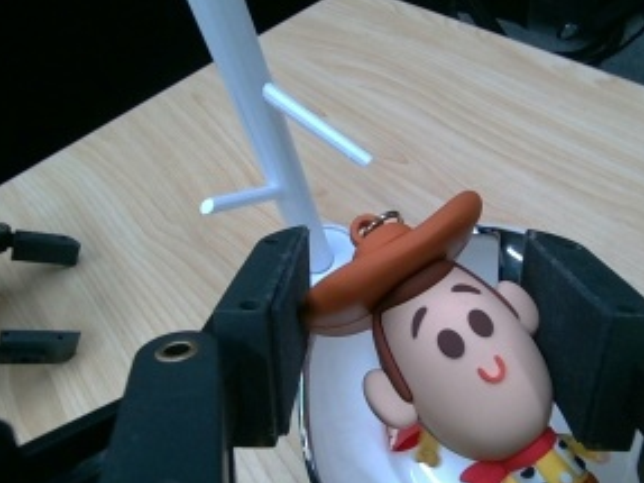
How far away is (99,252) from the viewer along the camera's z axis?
38.6 centimetres

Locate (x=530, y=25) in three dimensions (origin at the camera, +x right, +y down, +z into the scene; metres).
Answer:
(0.625, -0.646, 1.405)

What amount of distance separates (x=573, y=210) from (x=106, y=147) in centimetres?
40.5

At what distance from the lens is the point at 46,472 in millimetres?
67

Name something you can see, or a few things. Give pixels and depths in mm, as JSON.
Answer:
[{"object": "pegged stand", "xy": [261, 106], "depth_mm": 215}]

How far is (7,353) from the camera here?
297mm

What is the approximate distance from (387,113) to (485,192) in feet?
0.400

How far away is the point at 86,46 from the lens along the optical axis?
0.636 metres

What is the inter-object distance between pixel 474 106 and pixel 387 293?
32.9cm

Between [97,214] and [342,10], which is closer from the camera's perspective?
[97,214]

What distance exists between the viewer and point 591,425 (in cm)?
7.3

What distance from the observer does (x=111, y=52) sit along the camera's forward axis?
0.656 m

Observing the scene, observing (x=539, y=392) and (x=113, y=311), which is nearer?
(x=539, y=392)

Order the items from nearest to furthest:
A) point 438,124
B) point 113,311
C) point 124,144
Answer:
point 113,311 < point 438,124 < point 124,144

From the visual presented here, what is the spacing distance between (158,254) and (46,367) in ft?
0.323

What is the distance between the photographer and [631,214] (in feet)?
0.922

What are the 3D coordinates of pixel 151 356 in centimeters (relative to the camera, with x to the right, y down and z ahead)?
(-2.3, 1.6, 6.9)

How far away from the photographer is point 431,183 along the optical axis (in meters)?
0.340
